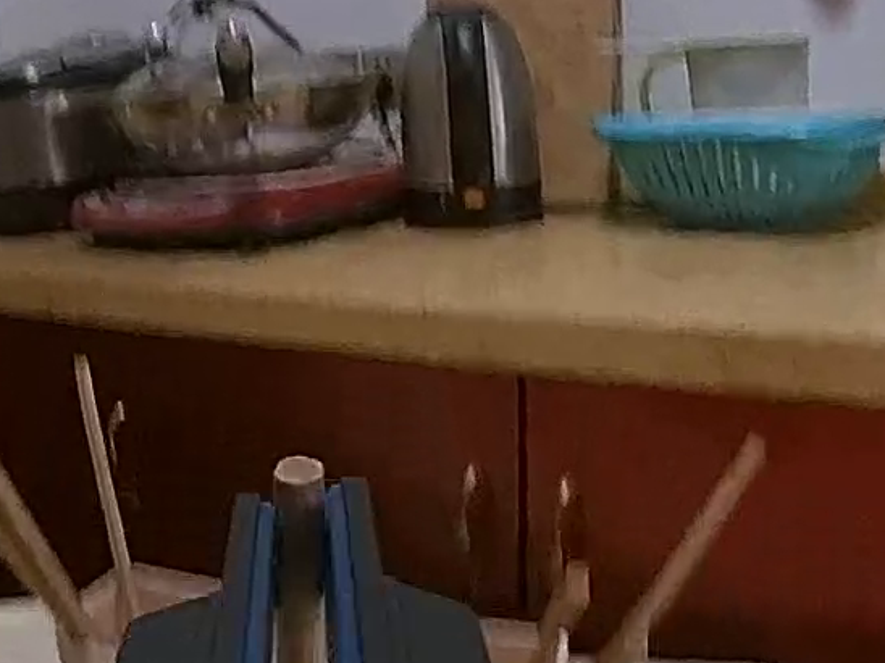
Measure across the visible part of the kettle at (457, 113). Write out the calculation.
Actual span ~ 13.6 cm
Edge pixels: (403, 115), (535, 111)
Apparent span = sqrt((535 - 403)**2 + (115 - 111)**2) = 132 px
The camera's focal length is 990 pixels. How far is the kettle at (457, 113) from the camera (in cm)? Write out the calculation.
Depth = focal length * actual span / apparent span = 990 * 13.6 / 132 = 102.0 cm
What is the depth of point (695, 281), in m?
0.684
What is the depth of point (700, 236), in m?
0.860
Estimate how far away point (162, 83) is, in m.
1.030
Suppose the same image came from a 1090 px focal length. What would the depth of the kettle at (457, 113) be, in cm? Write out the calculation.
Depth = focal length * actual span / apparent span = 1090 * 13.6 / 132 = 112.3 cm
